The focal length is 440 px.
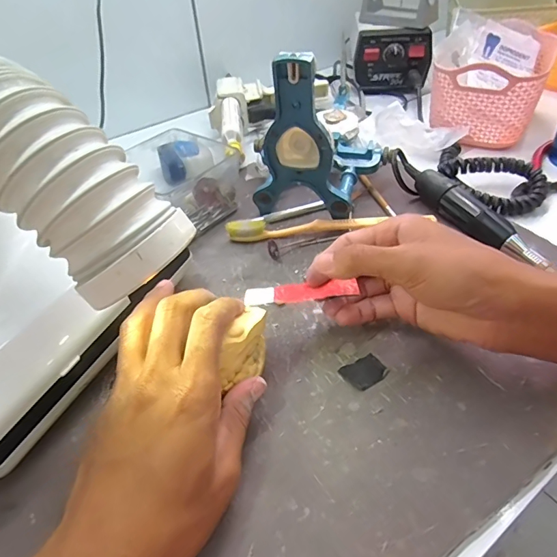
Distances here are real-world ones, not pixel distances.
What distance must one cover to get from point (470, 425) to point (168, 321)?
18.6 cm

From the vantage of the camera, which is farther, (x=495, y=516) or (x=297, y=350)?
(x=297, y=350)

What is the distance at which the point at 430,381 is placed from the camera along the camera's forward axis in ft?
0.927

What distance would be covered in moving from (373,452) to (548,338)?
0.118m

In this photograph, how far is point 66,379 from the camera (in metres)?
0.256

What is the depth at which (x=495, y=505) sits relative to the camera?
0.740 ft

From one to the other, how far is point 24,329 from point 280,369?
6.11 inches

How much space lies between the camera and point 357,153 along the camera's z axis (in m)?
0.448

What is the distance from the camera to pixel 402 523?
0.731ft

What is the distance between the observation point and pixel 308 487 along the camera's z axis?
238mm

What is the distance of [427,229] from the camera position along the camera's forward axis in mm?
268

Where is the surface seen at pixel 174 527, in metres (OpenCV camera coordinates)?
(-0.047, 0.112, 0.197)

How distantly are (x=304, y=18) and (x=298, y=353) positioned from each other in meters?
0.635

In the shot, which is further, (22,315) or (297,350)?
(297,350)

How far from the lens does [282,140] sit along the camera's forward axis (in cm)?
37.5

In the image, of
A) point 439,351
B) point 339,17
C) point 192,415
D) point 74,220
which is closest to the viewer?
point 74,220

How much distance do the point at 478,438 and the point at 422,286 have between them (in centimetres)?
9.5

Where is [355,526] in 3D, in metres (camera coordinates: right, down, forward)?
(0.039, 0.127, 0.223)

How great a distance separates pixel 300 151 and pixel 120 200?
8.56 inches

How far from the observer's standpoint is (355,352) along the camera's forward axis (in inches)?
11.89

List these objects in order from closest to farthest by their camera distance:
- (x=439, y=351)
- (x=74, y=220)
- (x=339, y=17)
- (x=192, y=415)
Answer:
(x=74, y=220), (x=192, y=415), (x=439, y=351), (x=339, y=17)

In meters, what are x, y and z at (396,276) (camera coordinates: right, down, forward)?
(0.068, -0.001, 0.251)

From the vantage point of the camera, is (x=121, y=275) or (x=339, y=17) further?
(x=339, y=17)
